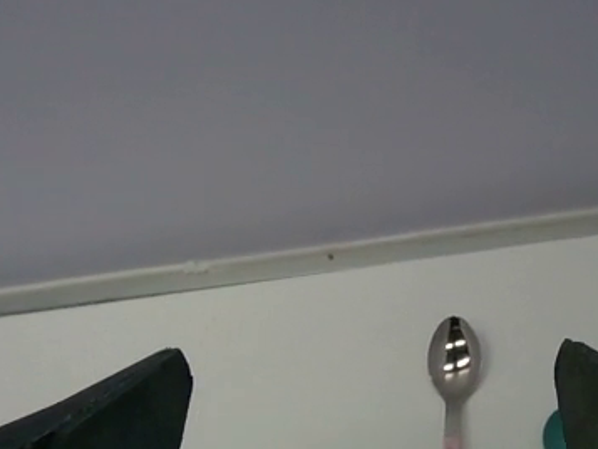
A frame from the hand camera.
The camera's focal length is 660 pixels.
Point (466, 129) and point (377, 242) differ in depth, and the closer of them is point (466, 129).
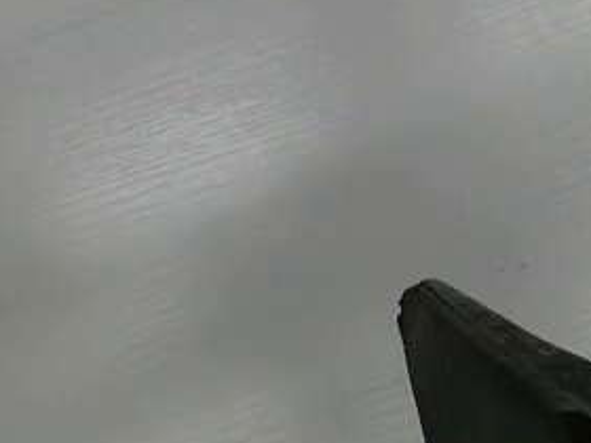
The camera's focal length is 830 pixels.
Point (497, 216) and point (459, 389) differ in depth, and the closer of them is point (459, 389).
